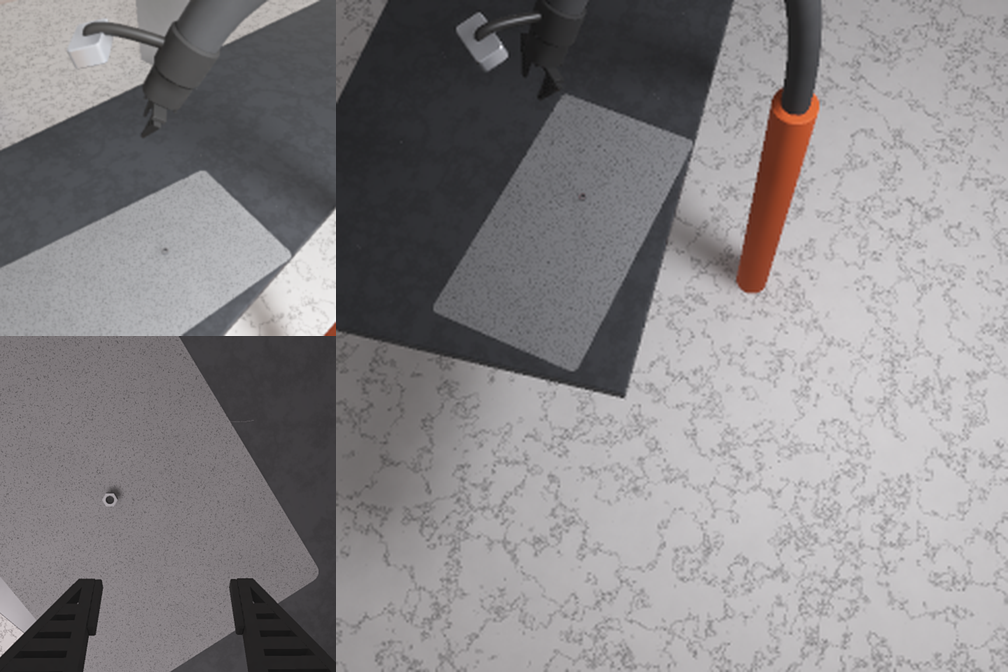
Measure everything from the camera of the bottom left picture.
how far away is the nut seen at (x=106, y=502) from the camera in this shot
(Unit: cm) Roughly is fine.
Approximately 37 centimeters.
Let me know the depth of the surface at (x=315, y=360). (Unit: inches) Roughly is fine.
Approximately 14 inches.
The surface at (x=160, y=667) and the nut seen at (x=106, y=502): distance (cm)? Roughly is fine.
Approximately 19 centimeters.
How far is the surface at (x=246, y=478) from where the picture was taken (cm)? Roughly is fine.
Approximately 38 centimeters.
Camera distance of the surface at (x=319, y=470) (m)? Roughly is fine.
Approximately 0.38 meters.
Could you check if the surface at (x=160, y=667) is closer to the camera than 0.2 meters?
No.
